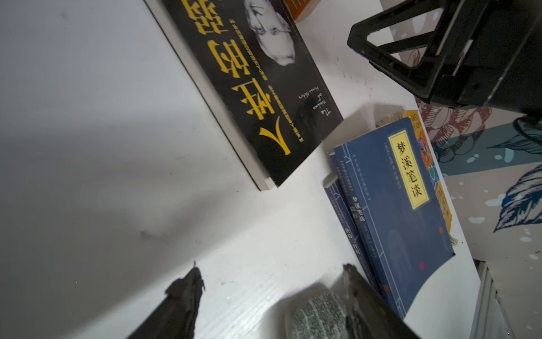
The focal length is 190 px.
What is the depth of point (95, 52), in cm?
12.4
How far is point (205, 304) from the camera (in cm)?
13.0
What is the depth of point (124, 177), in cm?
12.0
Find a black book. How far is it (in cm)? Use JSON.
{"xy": [238, 44], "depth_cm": 17.1}
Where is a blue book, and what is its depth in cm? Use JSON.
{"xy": [394, 202], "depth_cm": 22.6}
